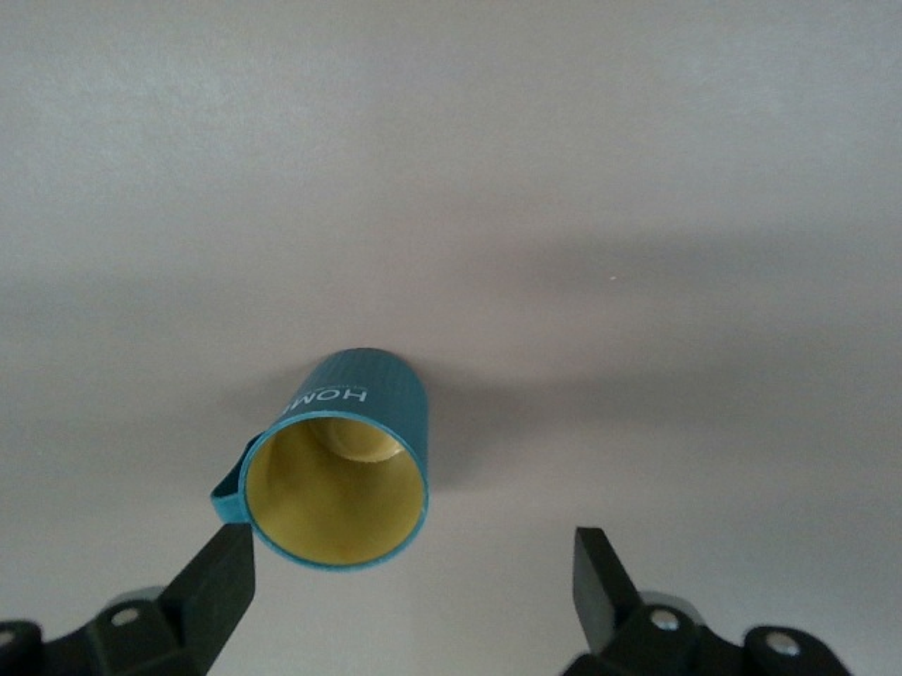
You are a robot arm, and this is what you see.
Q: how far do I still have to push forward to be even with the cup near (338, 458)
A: The cup near (338, 458) is 17.0 centimetres ahead.
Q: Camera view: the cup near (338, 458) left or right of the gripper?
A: Pretty sure it's left.
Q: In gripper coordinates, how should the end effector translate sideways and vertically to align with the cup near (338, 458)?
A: It's 5.9 centimetres to the left and 3.3 centimetres down.
